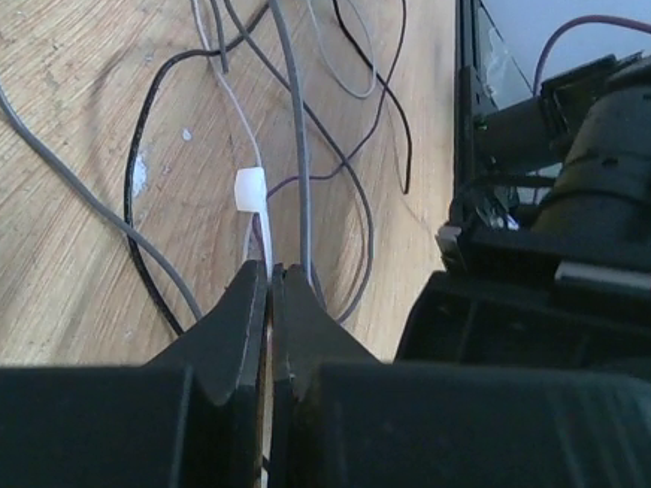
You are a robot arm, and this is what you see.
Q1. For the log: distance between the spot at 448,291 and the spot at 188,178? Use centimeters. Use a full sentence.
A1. Going straight from the spot at 448,291 to the spot at 188,178 covers 11.3cm.

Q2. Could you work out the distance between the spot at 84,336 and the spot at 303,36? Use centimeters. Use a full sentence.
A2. Taking depth into account, the spot at 84,336 and the spot at 303,36 are 23.8cm apart.

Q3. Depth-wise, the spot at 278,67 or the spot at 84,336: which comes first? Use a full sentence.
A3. Of the spot at 278,67 and the spot at 84,336, nearest the camera position is the spot at 84,336.

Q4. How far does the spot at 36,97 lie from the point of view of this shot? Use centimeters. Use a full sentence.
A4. The range from the camera to the spot at 36,97 is 18.3cm.

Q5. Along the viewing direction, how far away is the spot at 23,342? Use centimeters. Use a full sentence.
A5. As far as I can tell, the spot at 23,342 is 15.9cm from the camera.

